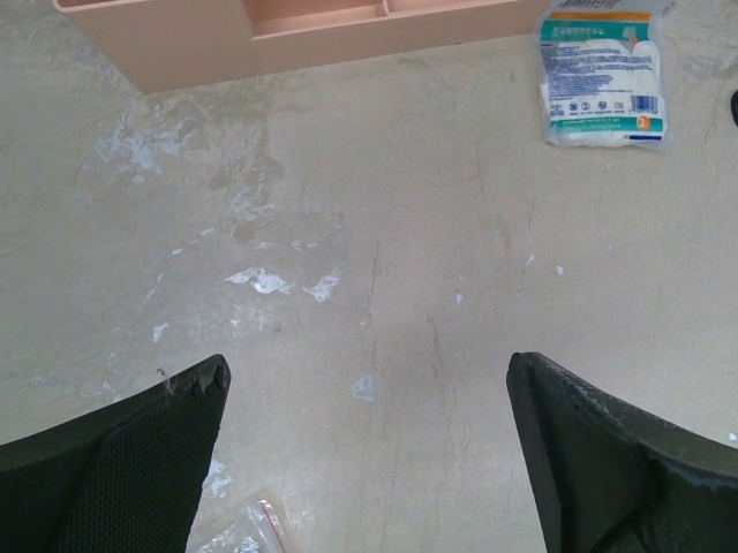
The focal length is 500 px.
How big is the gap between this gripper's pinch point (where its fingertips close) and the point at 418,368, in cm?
17.6

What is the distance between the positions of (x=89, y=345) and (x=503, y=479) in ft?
0.90

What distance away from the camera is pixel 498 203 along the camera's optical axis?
0.33 metres

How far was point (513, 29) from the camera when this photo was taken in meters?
0.33

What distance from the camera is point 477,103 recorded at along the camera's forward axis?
33.2 centimetres

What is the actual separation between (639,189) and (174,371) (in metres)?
0.33

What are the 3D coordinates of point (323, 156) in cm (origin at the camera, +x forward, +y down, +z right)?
(32.8, -7.9, -2.9)

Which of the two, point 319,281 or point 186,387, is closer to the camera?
point 186,387

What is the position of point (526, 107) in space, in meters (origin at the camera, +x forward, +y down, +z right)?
(0.333, -0.116, 0.108)

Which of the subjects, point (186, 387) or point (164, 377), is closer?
point (186, 387)

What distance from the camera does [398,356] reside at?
31.9 cm

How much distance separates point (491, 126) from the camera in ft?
1.09

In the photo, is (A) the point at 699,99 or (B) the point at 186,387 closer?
(B) the point at 186,387

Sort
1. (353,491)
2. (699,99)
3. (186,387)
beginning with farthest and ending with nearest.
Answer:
(699,99) → (353,491) → (186,387)

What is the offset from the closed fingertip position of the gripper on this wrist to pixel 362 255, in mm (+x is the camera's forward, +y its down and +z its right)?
(175, -40, -6)

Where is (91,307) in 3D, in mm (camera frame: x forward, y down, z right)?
(319, 19, -172)

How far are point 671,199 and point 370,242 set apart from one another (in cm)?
21.1

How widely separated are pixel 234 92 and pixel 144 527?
288mm

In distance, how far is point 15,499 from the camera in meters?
0.07

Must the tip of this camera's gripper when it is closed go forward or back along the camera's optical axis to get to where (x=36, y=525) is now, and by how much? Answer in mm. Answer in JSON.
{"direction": "back", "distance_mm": 74}

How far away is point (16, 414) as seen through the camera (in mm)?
313

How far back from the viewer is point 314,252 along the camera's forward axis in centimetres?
32.3

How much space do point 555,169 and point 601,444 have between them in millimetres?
271

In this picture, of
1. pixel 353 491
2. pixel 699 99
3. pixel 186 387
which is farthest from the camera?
pixel 699 99

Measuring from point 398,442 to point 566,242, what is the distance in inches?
6.81

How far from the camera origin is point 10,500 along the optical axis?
6.9 centimetres

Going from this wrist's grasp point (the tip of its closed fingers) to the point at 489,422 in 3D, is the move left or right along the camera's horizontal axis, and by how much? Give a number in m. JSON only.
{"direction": "right", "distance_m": 0.076}
